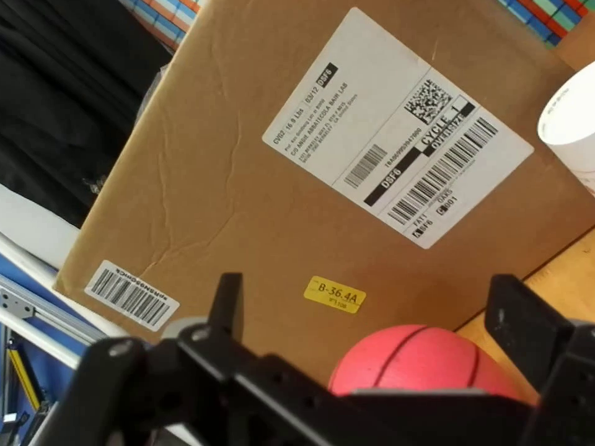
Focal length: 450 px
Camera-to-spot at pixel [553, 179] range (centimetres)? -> Around 31 cm
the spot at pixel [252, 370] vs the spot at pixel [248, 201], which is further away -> The spot at pixel [248, 201]
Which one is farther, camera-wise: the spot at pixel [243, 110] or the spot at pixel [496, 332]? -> The spot at pixel [243, 110]
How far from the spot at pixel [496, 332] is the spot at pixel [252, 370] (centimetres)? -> Around 10 cm
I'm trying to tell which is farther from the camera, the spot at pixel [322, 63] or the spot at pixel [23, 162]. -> The spot at pixel [23, 162]
